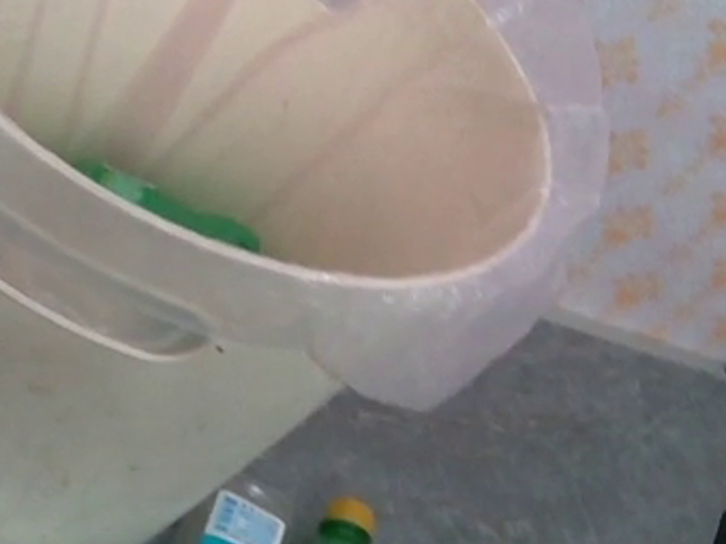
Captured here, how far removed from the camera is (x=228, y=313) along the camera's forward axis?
219mm

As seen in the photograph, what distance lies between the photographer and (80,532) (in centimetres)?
35.4

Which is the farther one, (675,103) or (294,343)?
(675,103)

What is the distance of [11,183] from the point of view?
19.6 cm

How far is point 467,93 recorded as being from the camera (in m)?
0.372

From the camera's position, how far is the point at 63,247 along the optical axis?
20.6 centimetres

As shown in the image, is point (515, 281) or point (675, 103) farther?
point (675, 103)

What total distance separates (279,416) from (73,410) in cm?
7.0

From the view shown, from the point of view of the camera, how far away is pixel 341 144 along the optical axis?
434 mm

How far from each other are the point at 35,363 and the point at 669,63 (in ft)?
1.790

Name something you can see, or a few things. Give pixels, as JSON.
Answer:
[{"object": "green bottle", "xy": [170, 206]}]

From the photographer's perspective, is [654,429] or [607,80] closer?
[607,80]

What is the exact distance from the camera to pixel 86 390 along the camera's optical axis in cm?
25.5

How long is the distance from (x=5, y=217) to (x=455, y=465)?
1.558ft

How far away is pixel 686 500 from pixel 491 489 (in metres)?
0.220

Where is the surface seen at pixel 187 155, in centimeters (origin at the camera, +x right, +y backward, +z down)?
(-10.2, -48.2, -6.8)

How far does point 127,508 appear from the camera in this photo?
0.339 m

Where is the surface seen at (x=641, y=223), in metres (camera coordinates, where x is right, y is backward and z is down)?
(0.247, -0.779, -0.044)
